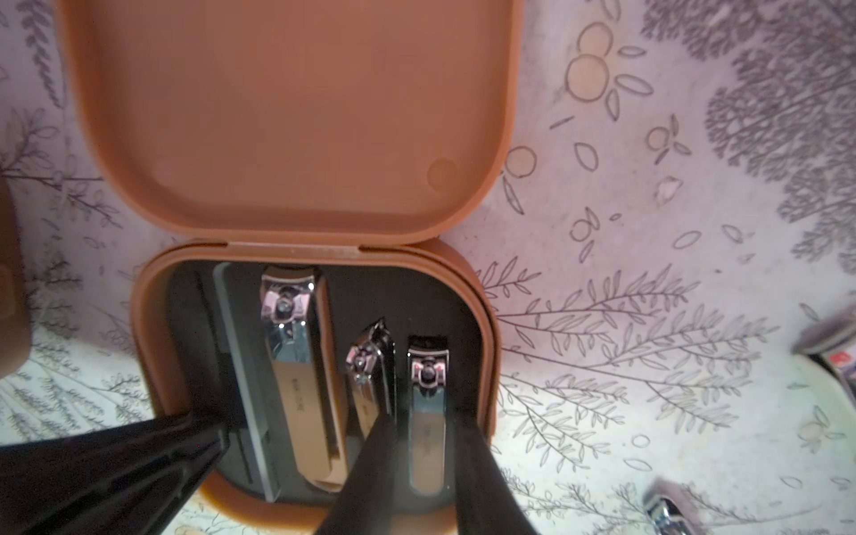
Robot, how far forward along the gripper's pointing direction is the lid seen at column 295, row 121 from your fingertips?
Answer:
2.4 cm
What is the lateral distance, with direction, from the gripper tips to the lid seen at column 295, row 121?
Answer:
3.4 cm to the left
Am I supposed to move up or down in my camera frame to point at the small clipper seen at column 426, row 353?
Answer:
up
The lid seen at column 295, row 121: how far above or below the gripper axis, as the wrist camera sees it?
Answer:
8.4 cm up
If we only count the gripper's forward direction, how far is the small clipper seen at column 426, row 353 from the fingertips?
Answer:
0.9 cm
